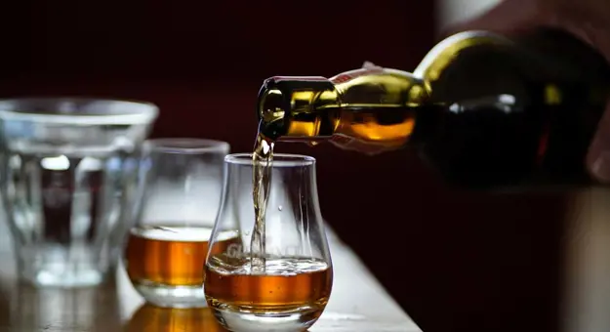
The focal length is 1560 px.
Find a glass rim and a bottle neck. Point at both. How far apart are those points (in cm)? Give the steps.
Glass rim: at (275, 162), depth ~ 78.7 cm
Bottle neck: at (296, 106), depth ~ 77.7 cm
Offset in the image plane ~ 3.0 cm
Depth offset = 78.7 - 77.7 = 1.0 cm
Straight-line distance = sqrt(offset in the image plane**2 + depth offset**2) = sqrt(3.0**2 + 1.0**2) = 3.2 cm
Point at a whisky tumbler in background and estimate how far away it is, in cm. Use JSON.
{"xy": [174, 219], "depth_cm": 85.2}
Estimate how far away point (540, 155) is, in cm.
96.2
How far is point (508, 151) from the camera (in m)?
0.956
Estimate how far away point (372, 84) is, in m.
0.845
